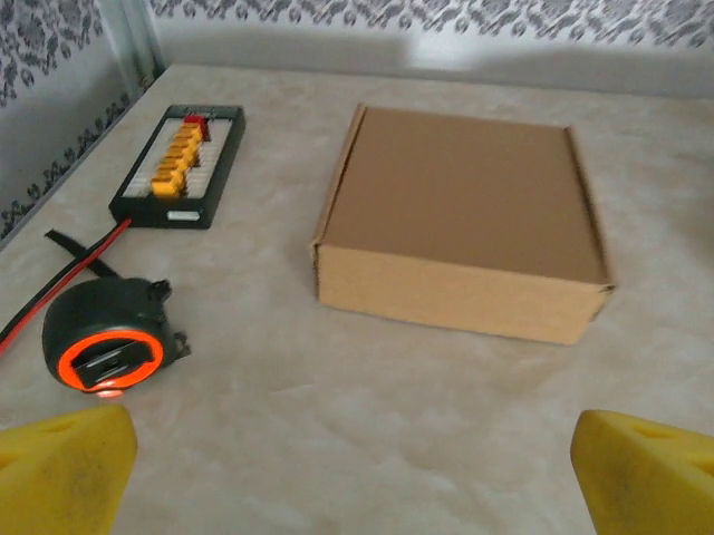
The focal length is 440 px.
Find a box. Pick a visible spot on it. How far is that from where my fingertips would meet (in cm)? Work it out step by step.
Where the fingertips would meet: pixel (353, 431), depth ≈ 9.4 cm
Box: pixel (460, 223), depth ≈ 23.9 cm
Ahead = object depth - fingertip depth = 23.9 - 9.4 = 14.5 cm
Right of the fingertips ≈ 5.9 cm
Down from the fingertips ≈ -6.0 cm
Distance = sqrt(ahead^2 + right^2 + down^2) = sqrt(14.5^2 + 5.9^2 + (-6.0)^2) = 16.8 cm
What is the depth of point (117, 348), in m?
0.204
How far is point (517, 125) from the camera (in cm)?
31.1
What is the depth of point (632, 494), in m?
0.076
